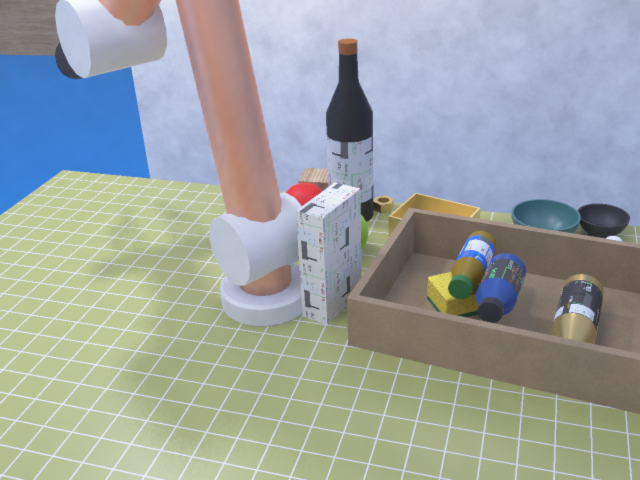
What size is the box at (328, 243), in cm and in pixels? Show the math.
Actual size ≈ 18.3 cm
Edges: (328, 187), (330, 321)
Apparent size = sqrt((330 - 328)^2 + (321 - 187)^2) = 134 px
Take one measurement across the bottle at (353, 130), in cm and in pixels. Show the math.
Actual size ≈ 7.3 cm
Edges: (326, 130), (372, 130)
Apparent size = 372 - 326 = 46 px
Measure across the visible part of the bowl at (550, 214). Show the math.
Actual size ≈ 10.5 cm
Edges: (512, 208), (579, 219)
Apparent size = sqrt((579 - 512)^2 + (219 - 208)^2) = 68 px
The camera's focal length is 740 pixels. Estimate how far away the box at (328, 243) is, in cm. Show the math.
Distance = focal length * actual size / apparent size = 740 * 18.3 / 134 = 101.1 cm
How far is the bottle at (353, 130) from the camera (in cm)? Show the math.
Distance = focal length * actual size / apparent size = 740 * 7.3 / 46 = 117.4 cm
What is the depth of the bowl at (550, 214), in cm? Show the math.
Distance = focal length * actual size / apparent size = 740 * 10.5 / 68 = 114.3 cm
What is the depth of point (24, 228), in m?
1.29
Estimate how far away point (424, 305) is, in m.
1.03
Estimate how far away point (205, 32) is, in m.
0.88
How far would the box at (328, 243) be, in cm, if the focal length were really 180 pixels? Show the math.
Distance = focal length * actual size / apparent size = 180 * 18.3 / 134 = 24.6 cm
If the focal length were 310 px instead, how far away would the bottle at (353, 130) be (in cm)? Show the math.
Distance = focal length * actual size / apparent size = 310 * 7.3 / 46 = 49.2 cm
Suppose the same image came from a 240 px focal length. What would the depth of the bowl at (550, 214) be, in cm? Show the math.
Distance = focal length * actual size / apparent size = 240 * 10.5 / 68 = 37.1 cm
